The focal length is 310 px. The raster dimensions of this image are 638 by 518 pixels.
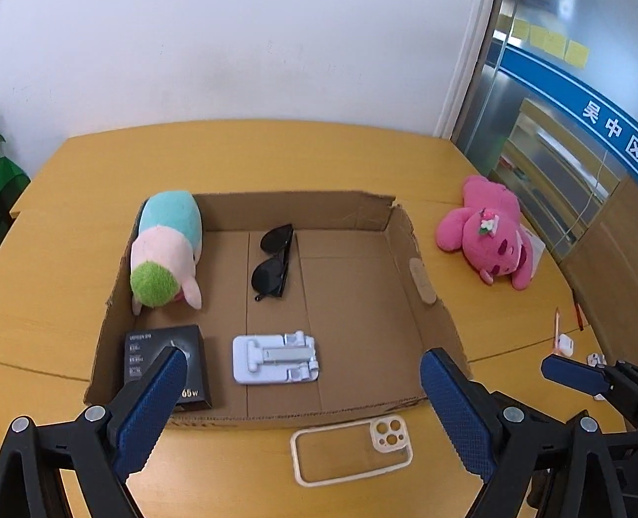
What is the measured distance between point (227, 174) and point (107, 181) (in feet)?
0.978

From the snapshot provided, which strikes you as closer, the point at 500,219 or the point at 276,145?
the point at 500,219

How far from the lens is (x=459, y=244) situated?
1.848 feet

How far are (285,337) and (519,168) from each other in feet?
2.853

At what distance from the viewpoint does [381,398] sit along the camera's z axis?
0.358 meters

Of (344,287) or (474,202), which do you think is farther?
(474,202)

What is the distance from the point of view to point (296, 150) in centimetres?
72.6

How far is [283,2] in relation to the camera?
0.572 m

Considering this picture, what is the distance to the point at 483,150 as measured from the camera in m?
0.917

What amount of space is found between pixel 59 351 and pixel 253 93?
0.792 metres

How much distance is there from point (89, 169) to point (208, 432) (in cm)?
70.1

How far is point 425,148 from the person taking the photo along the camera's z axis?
0.859 meters

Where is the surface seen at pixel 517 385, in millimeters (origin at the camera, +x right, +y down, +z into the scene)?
(328, 207, 391)

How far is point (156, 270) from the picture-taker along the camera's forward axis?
0.330 metres

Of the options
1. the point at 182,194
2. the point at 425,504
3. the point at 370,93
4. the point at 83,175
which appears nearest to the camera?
the point at 425,504

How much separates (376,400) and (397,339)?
100 millimetres

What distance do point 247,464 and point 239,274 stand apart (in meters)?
0.276

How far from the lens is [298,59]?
708 mm

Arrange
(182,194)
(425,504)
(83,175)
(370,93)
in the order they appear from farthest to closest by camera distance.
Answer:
(370,93) → (83,175) → (182,194) → (425,504)

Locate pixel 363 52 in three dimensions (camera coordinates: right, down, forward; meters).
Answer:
(0.131, -0.586, 0.714)

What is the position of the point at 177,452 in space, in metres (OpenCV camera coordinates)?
(-0.166, 0.230, 0.276)

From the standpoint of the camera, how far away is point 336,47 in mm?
696

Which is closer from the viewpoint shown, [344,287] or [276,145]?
[344,287]
